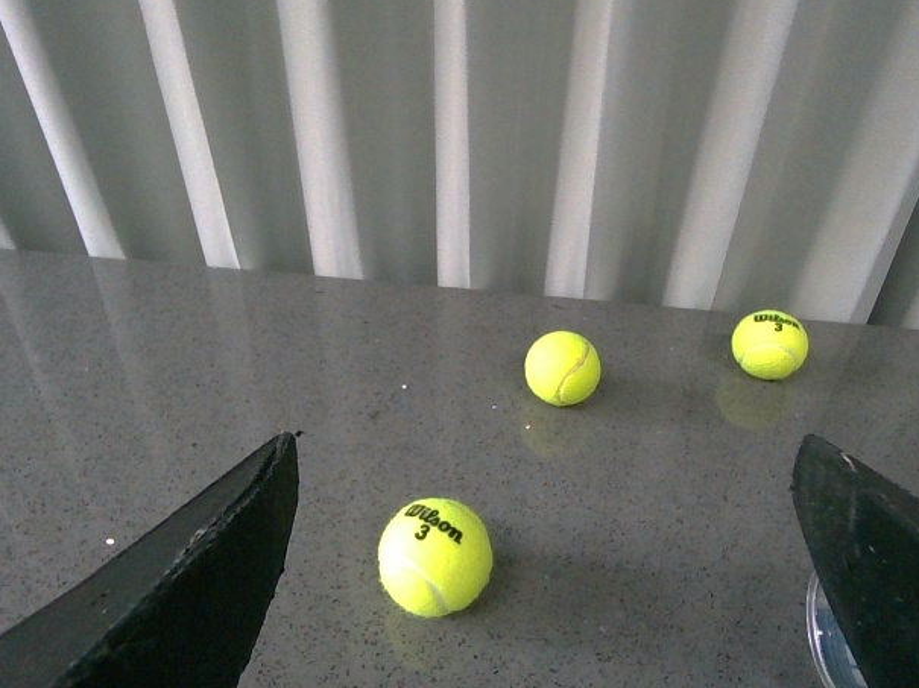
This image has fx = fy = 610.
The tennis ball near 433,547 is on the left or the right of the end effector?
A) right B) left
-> B)
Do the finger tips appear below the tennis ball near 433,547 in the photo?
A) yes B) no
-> B)
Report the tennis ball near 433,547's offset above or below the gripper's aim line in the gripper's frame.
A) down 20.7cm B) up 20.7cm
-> A)
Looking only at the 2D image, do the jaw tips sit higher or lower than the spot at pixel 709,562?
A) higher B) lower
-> A)
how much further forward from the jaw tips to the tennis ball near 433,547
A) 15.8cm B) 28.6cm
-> A)
